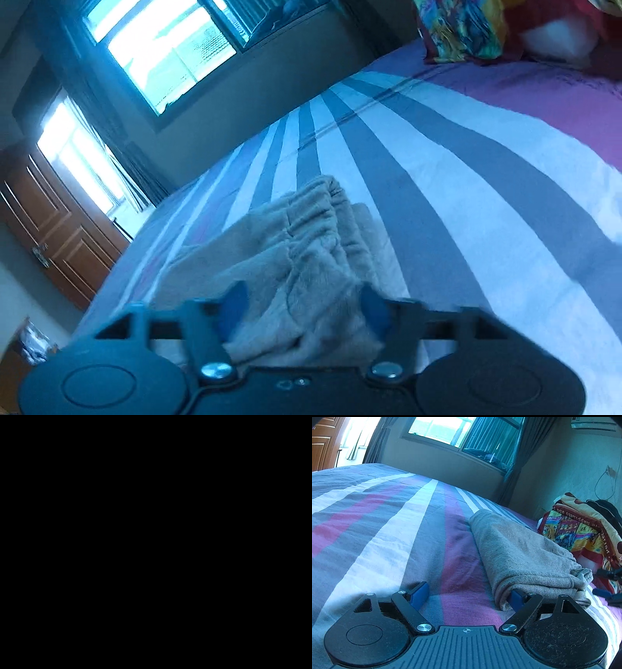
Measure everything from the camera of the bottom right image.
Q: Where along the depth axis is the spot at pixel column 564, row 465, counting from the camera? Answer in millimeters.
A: 1383 millimeters
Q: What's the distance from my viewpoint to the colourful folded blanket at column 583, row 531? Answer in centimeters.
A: 70.5 centimeters
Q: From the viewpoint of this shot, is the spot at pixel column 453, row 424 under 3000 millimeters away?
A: yes
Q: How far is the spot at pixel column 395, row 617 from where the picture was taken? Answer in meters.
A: 0.079 meters
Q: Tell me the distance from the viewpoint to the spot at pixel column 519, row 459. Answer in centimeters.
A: 172.3 centimeters
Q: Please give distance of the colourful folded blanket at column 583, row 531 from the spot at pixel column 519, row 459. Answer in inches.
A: 61.2 inches
